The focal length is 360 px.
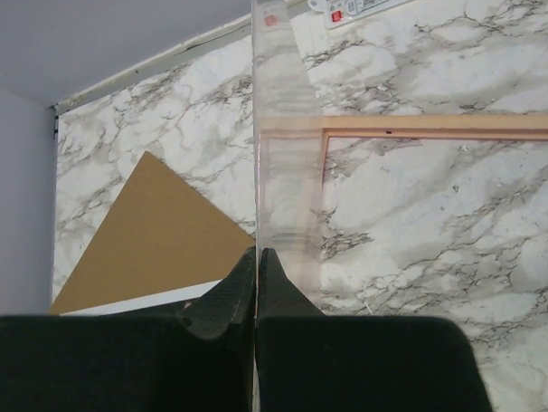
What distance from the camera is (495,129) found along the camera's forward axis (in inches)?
14.38

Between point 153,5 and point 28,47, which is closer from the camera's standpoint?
point 153,5

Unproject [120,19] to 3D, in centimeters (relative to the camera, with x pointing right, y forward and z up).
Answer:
(-22.9, 53.0, 27.8)

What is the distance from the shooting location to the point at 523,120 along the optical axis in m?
0.355

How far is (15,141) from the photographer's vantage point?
66.0cm

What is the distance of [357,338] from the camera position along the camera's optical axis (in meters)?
0.032

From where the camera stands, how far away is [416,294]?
37.6 cm

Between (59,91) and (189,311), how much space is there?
76.3 cm

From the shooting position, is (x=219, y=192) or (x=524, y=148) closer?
(x=524, y=148)

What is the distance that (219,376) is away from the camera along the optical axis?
52 mm

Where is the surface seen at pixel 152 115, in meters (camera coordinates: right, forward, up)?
(-0.200, 0.584, 0.148)

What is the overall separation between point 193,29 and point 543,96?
48.6cm

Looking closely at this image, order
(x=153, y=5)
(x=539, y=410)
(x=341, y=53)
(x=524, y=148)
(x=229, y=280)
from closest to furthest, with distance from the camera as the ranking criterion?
1. (x=229, y=280)
2. (x=539, y=410)
3. (x=524, y=148)
4. (x=341, y=53)
5. (x=153, y=5)

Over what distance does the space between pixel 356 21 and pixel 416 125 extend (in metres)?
0.170

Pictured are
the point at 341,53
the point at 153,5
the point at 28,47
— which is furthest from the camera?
the point at 28,47

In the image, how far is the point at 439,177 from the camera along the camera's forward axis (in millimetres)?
386

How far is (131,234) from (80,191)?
152mm

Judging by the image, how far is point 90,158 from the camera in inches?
24.76

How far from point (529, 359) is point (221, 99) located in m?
0.486

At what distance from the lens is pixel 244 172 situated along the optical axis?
1.612 feet

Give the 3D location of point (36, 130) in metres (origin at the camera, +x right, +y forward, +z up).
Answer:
(-0.469, 0.700, 0.148)

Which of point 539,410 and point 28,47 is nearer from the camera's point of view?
point 539,410

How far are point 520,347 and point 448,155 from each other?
203mm
